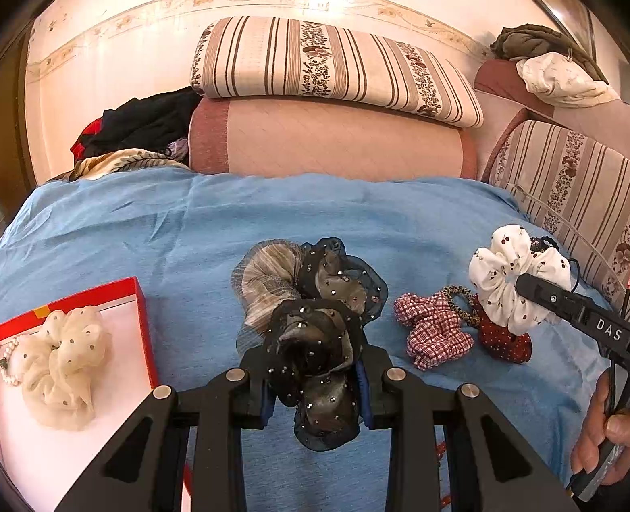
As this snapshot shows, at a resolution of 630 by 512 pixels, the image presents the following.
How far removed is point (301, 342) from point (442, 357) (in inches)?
6.01

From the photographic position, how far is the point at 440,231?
1.243ft

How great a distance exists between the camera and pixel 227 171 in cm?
50.9

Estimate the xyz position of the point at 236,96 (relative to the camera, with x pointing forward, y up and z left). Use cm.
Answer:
(45.6, 36.2, 17.7)

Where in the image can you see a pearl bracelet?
(5, 364)

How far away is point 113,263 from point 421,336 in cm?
36.1

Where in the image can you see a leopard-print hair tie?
(459, 300)

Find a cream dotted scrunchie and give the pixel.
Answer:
[61, 364]

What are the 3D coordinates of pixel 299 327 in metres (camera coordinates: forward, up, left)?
(0.079, -0.024, 0.005)

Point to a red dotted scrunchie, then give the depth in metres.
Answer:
(502, 340), 0.180 metres

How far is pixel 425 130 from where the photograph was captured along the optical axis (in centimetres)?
54.9

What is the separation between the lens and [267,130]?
485 millimetres

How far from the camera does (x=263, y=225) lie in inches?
12.79

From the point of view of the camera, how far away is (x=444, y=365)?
0.629 feet

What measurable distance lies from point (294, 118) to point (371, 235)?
13.33 inches

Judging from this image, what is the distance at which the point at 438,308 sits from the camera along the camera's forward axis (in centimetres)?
21.8

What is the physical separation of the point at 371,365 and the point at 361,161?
544 millimetres

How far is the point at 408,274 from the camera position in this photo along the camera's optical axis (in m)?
0.284

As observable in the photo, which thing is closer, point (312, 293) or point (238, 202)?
point (312, 293)

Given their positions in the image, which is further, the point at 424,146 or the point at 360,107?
the point at 424,146

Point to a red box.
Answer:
[133, 300]

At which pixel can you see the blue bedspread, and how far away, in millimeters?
(197, 235), 300 millimeters

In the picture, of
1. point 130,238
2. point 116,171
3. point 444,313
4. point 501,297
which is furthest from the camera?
point 116,171
